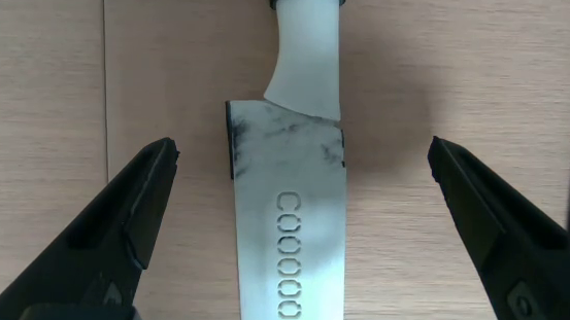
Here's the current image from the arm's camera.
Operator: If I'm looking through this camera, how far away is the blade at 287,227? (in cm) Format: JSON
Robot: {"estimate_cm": 13.4}
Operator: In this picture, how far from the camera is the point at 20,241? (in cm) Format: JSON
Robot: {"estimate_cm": 14.0}
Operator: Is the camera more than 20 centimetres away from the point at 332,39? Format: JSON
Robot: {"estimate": false}
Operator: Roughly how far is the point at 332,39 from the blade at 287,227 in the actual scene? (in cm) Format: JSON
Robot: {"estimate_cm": 7.6}
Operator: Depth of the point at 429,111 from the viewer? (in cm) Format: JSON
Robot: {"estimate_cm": 14.7}
